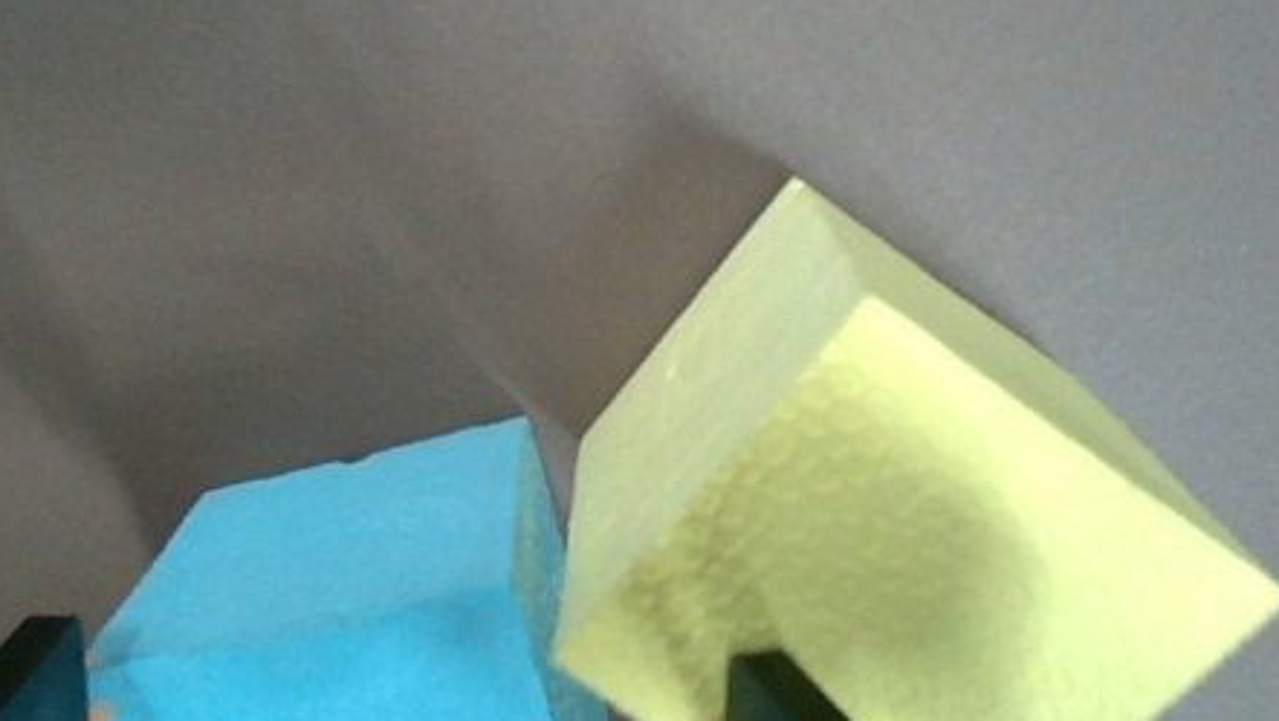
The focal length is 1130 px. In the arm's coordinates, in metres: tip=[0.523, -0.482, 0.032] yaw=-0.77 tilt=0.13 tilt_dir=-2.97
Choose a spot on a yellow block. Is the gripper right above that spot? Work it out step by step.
Yellow block: at (912, 554)
Going straight down, the gripper lands at: (416, 685)
Offset right in the picture ≈ 0.063 m
Offset up in the picture ≈ 0.033 m
Picture right, in the arm's axes = (cos(yaw), sin(yaw)) = (cos(-0.77), sin(-0.77)) = (0.718, -0.696)
Picture up, in the arm's axes = (-sin(yaw), cos(yaw)) = (0.696, 0.718)
Move = offset right × picture right + offset up × picture up = 0.063 × (0.718, -0.696) + 0.033 × (0.696, 0.718) = (0.068, -0.020) m
New position = tip + move = (0.523, -0.482) + (0.068, -0.020) = (0.591, -0.502) m
Length of the move = √(0.068² + (-0.020)²) = 0.071 m
Lined up (within 0.02 m)? 0.071 ≥ 0.02, so no
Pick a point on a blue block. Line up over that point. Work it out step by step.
Blue block: at (348, 716)
Going straight down, the gripper lands at: (416, 685)
Offset right in the picture ≈ -0.006 m
Offset up in the picture ≈ 0.006 m (measured in the arm's xy plane; from this camera angle, the point appears below the landing spot)
Picture right, in the arm's axes = (cos(yaw), sin(yaw)) = (cos(-0.77), sin(-0.77)) = (0.718, -0.696)
Picture up, in the arm's axes = (-sin(yaw), cos(yaw)) = (0.696, 0.718)
Move = offset right × picture right + offset up × picture up = -0.006 × (0.718, -0.696) + 0.006 × (0.696, 0.718) = (0.000, 0.008) m
New position = tip + move = (0.523, -0.482) + (0.000, 0.008) = (0.523, -0.474) m
Length of the move = √(0.000² + 0.008²) = 0.008 m
Lined up to begin with (within 0.02 m)? 0.008 < 0.02, so yes
